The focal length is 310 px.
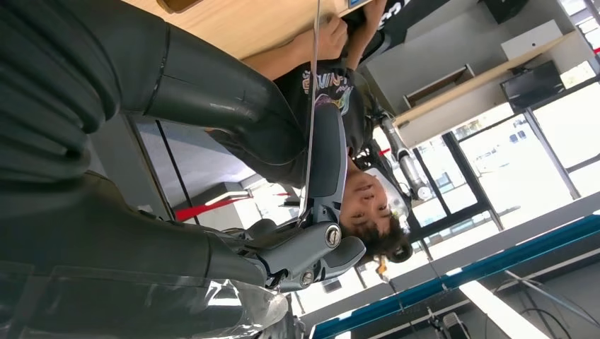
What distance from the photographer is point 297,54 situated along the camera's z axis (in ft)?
2.130
